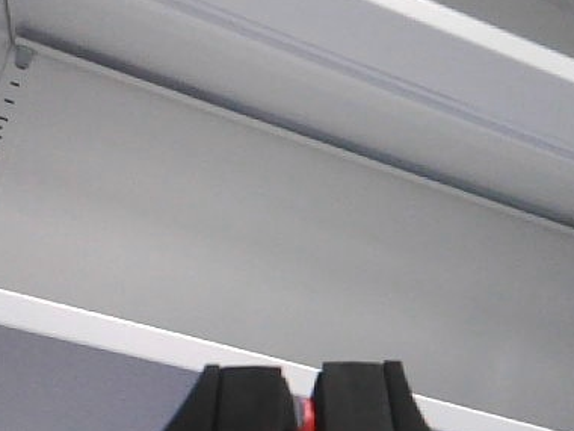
* **the spot at pixel (390, 257) vs the spot at pixel (92, 399) depth delta:** 0.12 metres
* **the spot at pixel (92, 399) ↔ the spot at pixel (15, 265) distance:** 0.16 metres
* **the spot at pixel (213, 254) depth:** 0.85 metres
* **lens-to-spot at pixel (280, 289) distance:** 0.86 metres
* **distance from camera to the spot at pixel (475, 272):** 0.94 metres
* **real distance the spot at pixel (213, 254) to the spot at pixel (221, 162):** 0.11 metres
* **estimated depth of the spot at pixel (221, 162):** 0.86 metres
